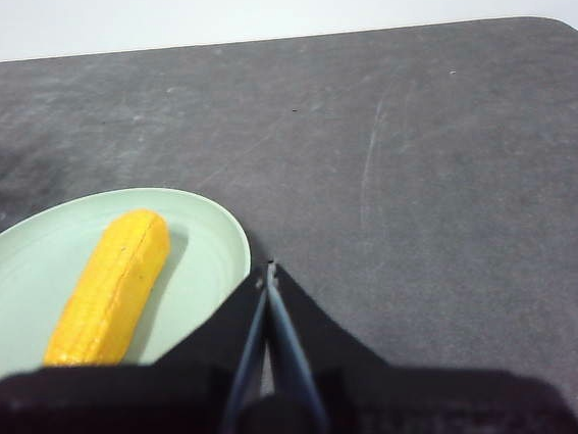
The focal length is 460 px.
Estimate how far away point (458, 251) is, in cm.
29.6
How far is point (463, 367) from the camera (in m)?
0.230
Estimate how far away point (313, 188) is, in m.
0.375
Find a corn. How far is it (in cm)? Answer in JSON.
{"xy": [112, 287], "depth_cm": 25.1}
